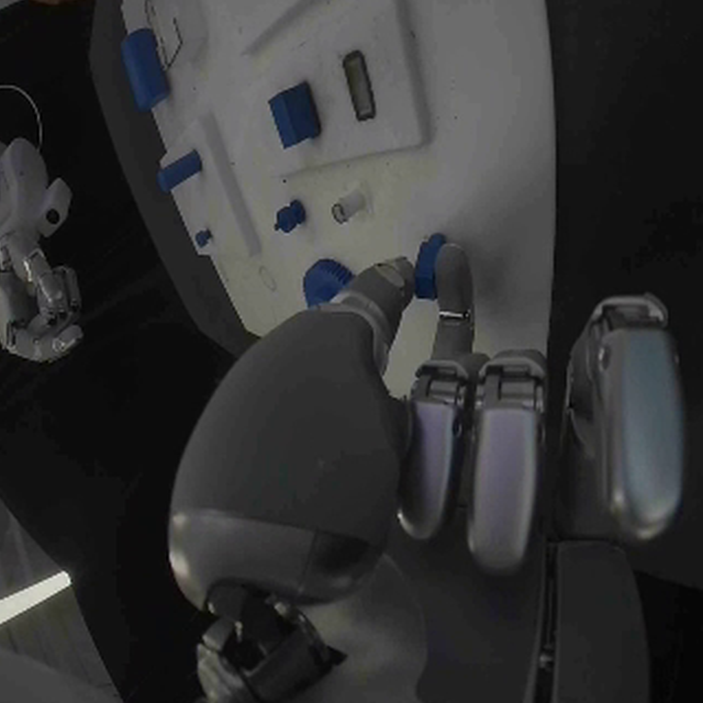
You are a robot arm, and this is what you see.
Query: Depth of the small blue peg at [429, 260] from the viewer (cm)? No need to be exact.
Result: 13 cm
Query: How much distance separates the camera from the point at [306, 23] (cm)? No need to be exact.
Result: 11 cm
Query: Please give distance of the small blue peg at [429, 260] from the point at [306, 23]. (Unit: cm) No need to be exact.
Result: 11 cm
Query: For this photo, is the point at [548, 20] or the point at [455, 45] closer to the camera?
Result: the point at [548, 20]
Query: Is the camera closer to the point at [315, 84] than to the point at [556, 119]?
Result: no
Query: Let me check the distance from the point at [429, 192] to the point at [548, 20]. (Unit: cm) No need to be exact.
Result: 8 cm
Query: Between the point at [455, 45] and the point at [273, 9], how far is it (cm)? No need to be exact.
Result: 9 cm
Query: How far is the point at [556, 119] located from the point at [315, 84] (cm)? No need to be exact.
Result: 11 cm
